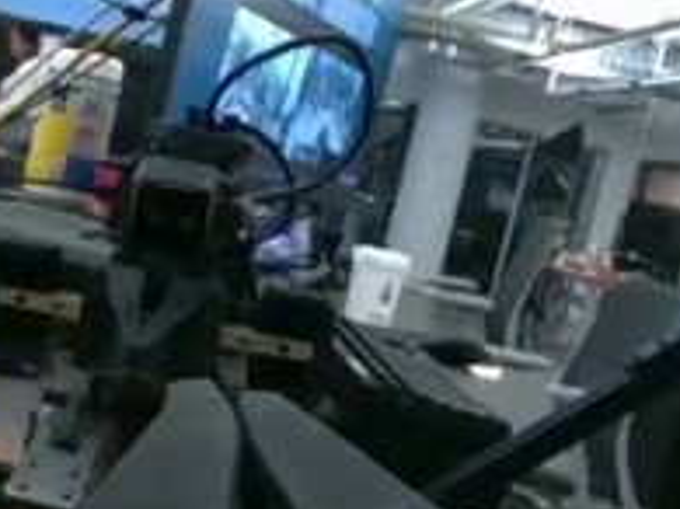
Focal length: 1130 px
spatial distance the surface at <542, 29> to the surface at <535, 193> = 0.65m
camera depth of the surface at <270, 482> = 0.09m
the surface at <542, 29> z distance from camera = 4.55m
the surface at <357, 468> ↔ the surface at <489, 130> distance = 4.50m
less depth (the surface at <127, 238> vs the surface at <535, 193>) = the surface at <127, 238>
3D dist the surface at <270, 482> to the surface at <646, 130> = 4.55m
